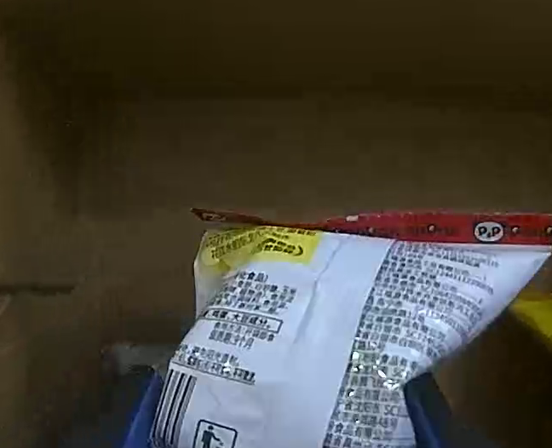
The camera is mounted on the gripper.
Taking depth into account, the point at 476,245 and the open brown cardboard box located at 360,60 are 9.2 cm apart.
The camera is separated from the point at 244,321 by 10.3 cm.
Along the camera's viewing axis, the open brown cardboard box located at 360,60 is 18.3 cm out.
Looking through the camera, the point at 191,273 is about 21.0 cm away.
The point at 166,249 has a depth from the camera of 21.1 cm.
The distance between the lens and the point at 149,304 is 20.8 cm.
